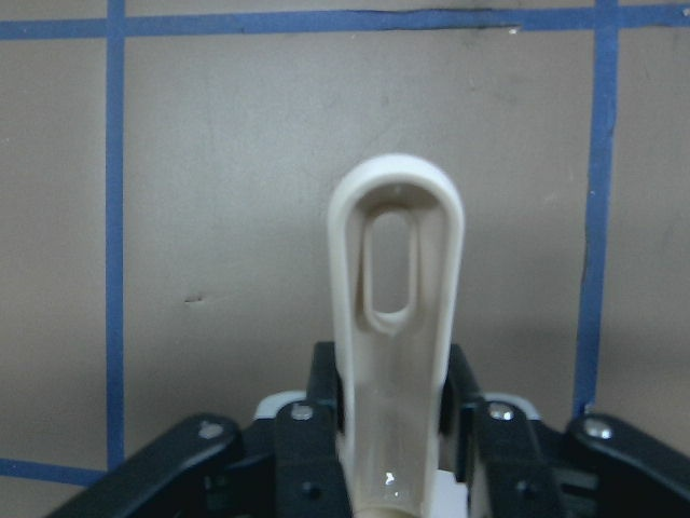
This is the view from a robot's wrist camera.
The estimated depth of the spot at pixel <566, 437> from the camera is 0.10 m.
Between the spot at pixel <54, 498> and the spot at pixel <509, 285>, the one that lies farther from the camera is the spot at pixel <54, 498>.
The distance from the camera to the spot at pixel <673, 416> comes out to 0.23 m.
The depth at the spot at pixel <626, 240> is 0.23 m.
